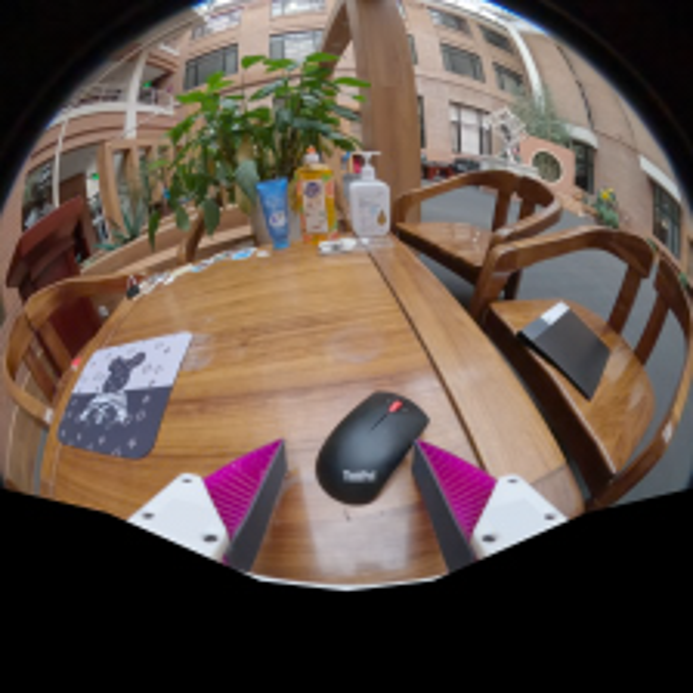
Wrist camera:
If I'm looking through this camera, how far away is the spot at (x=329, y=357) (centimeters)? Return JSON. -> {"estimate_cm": 28.9}
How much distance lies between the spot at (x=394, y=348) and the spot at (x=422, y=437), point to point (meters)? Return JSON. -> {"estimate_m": 0.113}
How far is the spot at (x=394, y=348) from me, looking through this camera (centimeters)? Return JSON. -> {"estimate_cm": 29.4}
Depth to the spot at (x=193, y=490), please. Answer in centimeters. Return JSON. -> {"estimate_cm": 8.6}
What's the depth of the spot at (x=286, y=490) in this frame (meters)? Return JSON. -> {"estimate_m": 0.179}
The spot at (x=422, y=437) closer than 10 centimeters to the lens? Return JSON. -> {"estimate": false}
